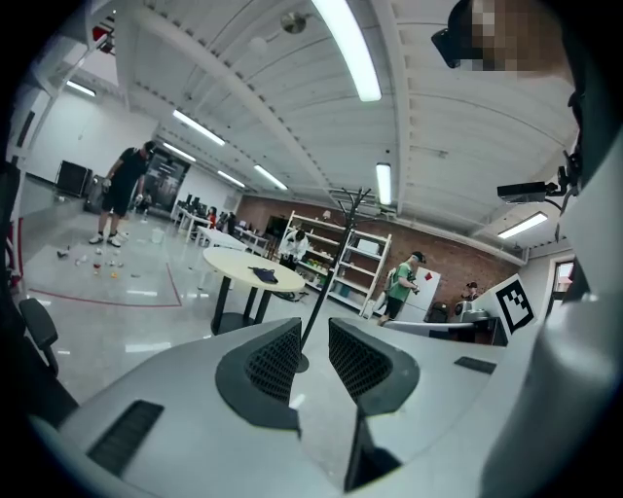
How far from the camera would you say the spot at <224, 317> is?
It's 140.7 cm away.

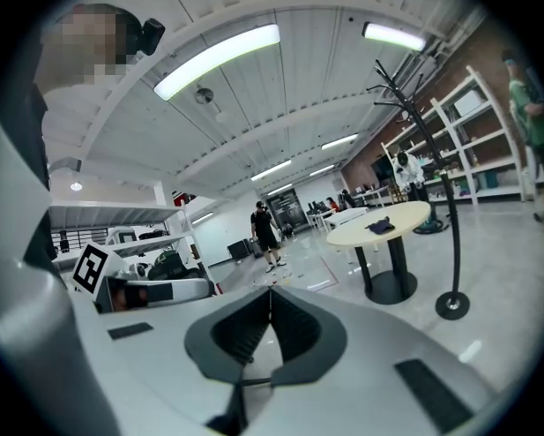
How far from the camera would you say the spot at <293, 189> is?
It's 542.7 cm away.

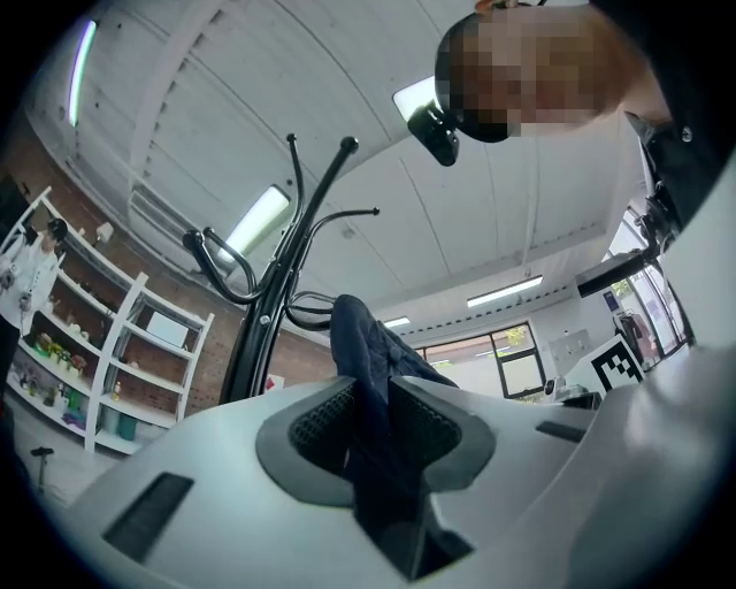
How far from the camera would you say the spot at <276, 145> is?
It's 109.2 cm away.

